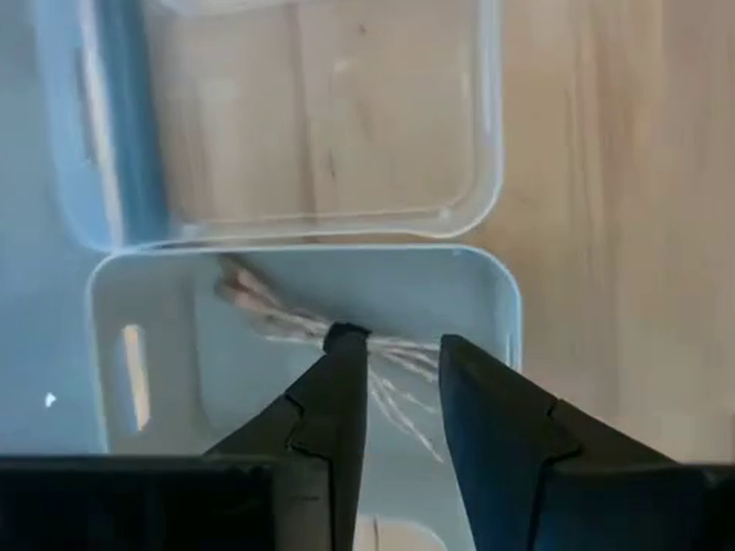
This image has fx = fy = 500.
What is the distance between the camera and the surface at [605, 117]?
24.7 centimetres.
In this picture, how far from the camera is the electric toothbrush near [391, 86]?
I can't spot any electric toothbrush.
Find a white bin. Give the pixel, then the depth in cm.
[144, 381], 26.3 centimetres
